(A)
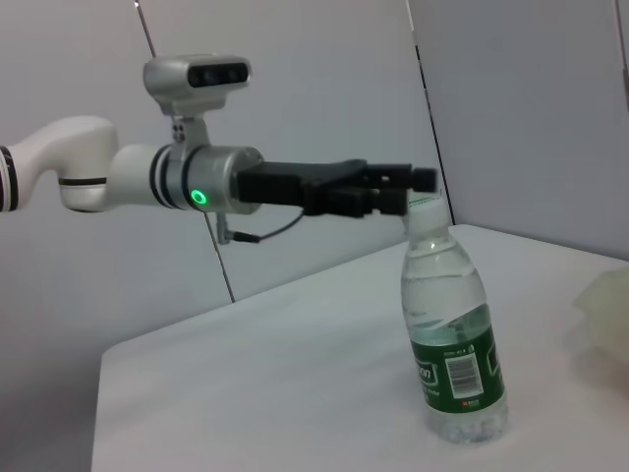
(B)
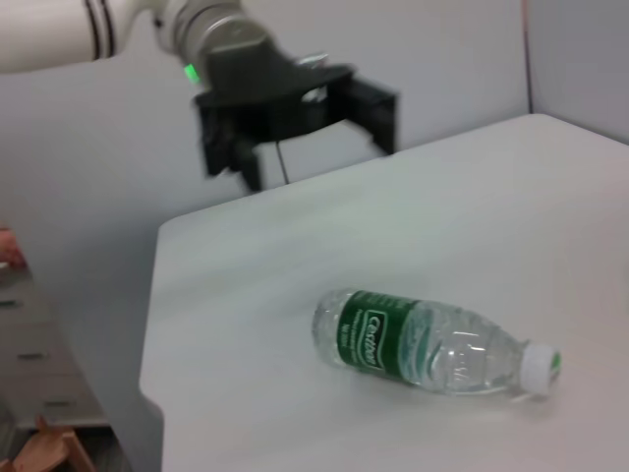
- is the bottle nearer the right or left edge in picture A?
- Right.
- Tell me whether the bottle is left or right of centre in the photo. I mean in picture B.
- Right.
